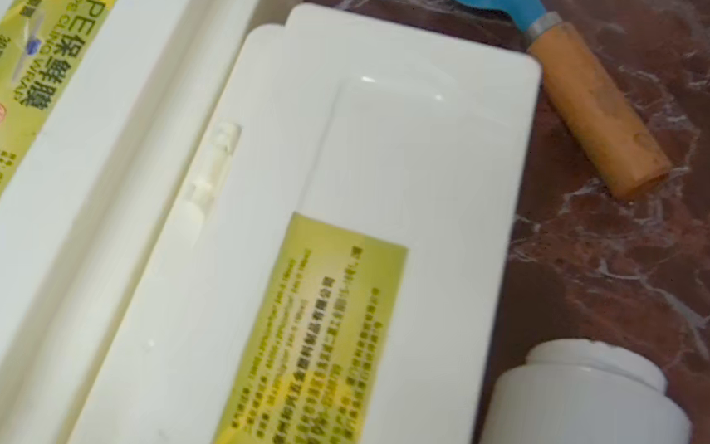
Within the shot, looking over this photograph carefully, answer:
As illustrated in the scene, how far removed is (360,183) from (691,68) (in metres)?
0.247

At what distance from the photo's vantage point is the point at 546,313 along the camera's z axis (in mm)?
250

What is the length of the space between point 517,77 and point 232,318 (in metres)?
0.104

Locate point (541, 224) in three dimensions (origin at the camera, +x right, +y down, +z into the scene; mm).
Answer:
(77, 4, 272)

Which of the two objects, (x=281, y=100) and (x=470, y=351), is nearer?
(x=470, y=351)

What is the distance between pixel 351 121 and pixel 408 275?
4.5 centimetres

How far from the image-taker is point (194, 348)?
0.122 m

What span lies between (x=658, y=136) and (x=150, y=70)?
24.4 cm

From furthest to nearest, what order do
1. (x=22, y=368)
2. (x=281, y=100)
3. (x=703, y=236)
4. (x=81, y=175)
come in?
1. (x=703, y=236)
2. (x=281, y=100)
3. (x=81, y=175)
4. (x=22, y=368)

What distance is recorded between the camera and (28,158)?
13.9cm

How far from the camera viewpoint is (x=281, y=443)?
115 mm

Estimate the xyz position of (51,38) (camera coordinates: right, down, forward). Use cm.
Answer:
(-9.1, -5.1, 16.1)

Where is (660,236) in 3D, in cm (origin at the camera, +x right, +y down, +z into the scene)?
(12.6, 0.9, 28.0)

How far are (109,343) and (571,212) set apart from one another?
0.216m

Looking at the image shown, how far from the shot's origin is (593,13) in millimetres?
345

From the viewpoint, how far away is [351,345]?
0.424 ft

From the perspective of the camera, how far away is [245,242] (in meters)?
0.138

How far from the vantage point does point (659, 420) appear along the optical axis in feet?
0.588

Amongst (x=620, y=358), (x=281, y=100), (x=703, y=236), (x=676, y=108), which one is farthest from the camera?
(x=676, y=108)

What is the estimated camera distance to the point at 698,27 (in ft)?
1.148

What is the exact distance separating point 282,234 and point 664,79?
25.5cm

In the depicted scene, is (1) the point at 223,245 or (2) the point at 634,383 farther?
(2) the point at 634,383

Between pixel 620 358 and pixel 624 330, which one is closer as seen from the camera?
pixel 620 358
